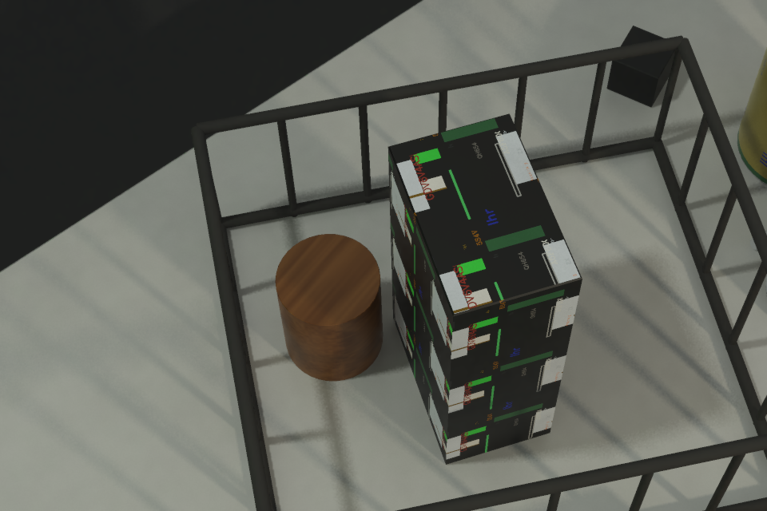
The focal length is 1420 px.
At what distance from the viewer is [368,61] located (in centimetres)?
94.7

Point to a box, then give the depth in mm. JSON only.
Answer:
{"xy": [479, 286], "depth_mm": 652}

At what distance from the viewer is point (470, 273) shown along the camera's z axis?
0.656 metres

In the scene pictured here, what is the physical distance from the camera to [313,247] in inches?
31.24

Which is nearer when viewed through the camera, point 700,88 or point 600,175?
point 700,88

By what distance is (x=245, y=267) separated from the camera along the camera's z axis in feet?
2.856

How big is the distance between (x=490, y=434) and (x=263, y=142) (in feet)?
0.837

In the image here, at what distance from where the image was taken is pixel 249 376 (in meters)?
0.825

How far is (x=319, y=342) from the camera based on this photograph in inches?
31.00

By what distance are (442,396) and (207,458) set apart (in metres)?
0.151

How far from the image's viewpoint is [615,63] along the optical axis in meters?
0.906

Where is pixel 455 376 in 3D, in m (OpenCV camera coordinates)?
(0.035, 0.060, 0.703)

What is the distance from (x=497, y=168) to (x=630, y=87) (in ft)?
0.866

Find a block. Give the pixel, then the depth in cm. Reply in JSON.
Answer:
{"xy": [641, 70], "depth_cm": 89.9}

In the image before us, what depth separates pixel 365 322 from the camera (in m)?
0.784

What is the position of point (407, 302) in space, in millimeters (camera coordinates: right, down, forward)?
(13, 25, 772)

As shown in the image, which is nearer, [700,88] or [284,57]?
[700,88]

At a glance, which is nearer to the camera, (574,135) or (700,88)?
(700,88)

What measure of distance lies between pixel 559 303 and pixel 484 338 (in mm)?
40
